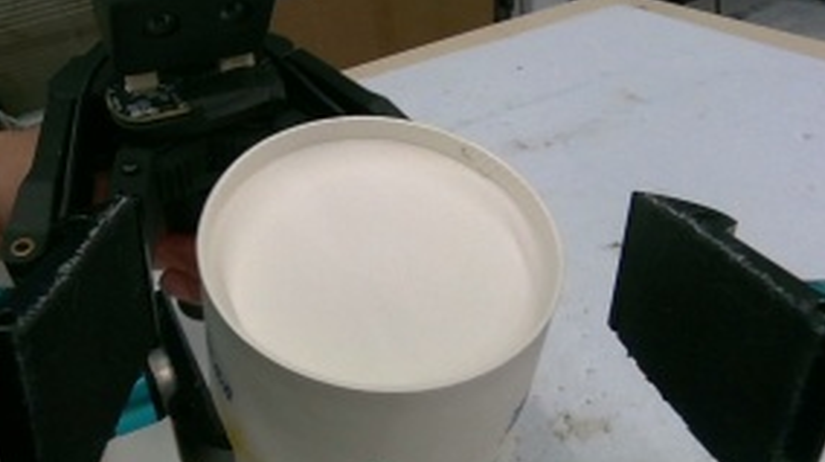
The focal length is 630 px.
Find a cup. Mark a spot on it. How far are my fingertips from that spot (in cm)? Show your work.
Where the fingertips would meet: pixel (384, 303), depth ≈ 11.2 cm
Cup: pixel (379, 245), depth ≈ 9.8 cm
Forward = object depth - fingertip depth = 9.8 - 11.2 = -1.4 cm
Right of the fingertips ≈ -0.2 cm
Down from the fingertips ≈ -1.0 cm
Straight-line distance = √(forward² + right² + down²) = √((-1.4)² + (-0.2)² + (-1.0)²) = 1.7 cm
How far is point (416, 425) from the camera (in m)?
0.085
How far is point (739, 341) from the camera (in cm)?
7.7
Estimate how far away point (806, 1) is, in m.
2.120
